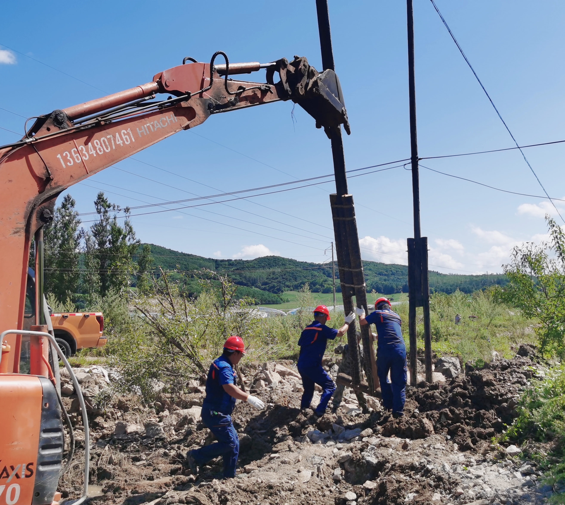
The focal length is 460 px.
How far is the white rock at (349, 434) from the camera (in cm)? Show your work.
Endpoints: (338, 435), (360, 432)
True size ≈ 32.6 cm
Size in the image = √((360 - 338)² + (435 - 432)²) = 22 px
Depth = focal length × true size / size in the image = 460 × 32.6 / 22 = 681.6 cm
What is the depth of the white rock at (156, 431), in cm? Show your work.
Endpoints: (145, 434), (165, 434)
True size ≈ 34.2 cm
Size in the image = 165 - 145 = 20 px
Depth = focal length × true size / size in the image = 460 × 34.2 / 20 = 786.6 cm
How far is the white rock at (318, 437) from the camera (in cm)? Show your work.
Endpoints: (308, 431), (328, 438)
True size ≈ 30.8 cm
Size in the image = √((328 - 308)² + (438 - 431)²) = 21 px
Depth = focal length × true size / size in the image = 460 × 30.8 / 21 = 674.7 cm
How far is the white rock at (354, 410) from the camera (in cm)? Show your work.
Endpoints: (346, 410), (361, 413)
True size ≈ 25.3 cm
Size in the image = √((361 - 346)² + (413 - 410)²) = 15 px
Depth = focal length × true size / size in the image = 460 × 25.3 / 15 = 775.9 cm
